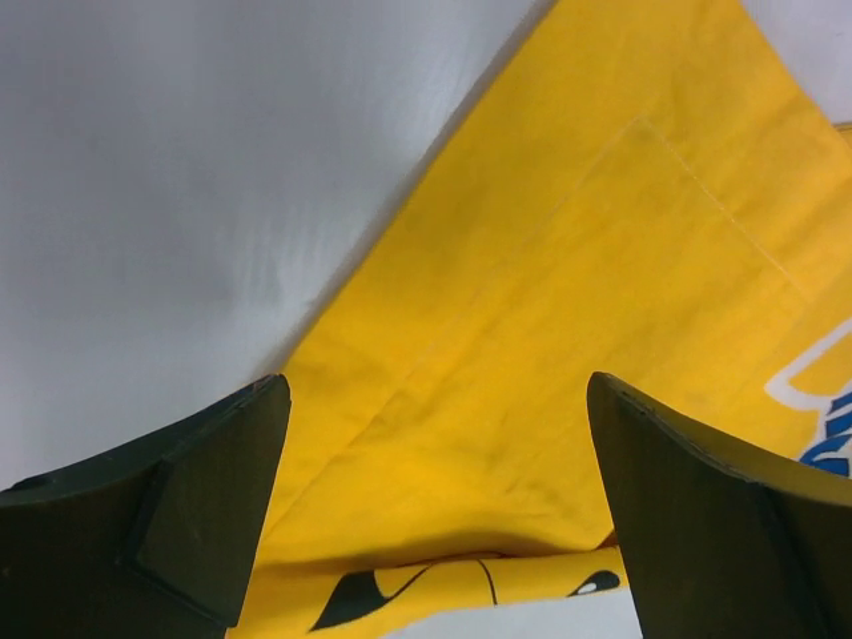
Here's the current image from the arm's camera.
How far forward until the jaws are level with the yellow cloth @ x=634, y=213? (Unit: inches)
About 2.7 inches
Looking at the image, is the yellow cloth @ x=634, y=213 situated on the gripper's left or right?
Right
